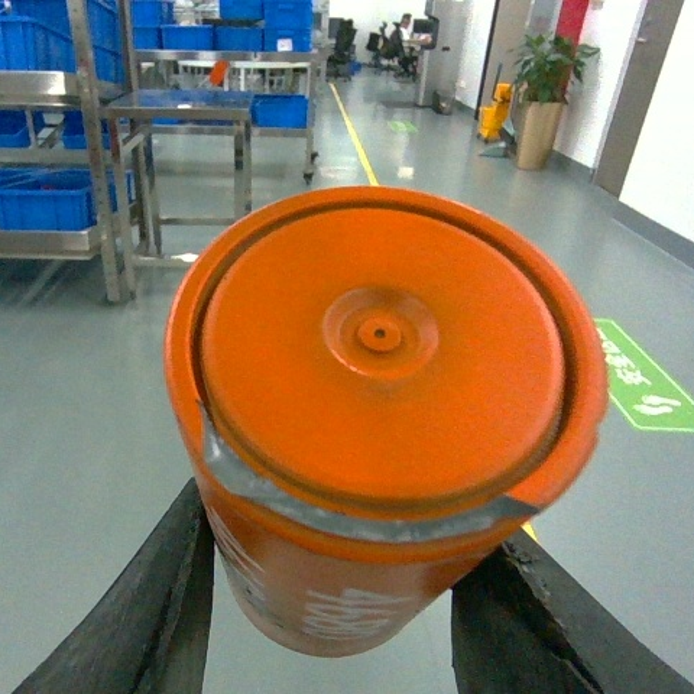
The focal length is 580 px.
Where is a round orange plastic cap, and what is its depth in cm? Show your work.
Position in the image: (383, 360)
Opposite edges: (202, 342), (563, 376)
Size in the image = sqrt((563 - 202)**2 + (376 - 342)**2) = 363 px
True size ~ 4.0 cm
Distance from the camera = focal length * true size / size in the image = 580 * 4.0 / 363 = 6.4 cm
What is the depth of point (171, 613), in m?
0.067
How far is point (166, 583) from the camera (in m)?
0.070
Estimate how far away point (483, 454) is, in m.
0.061
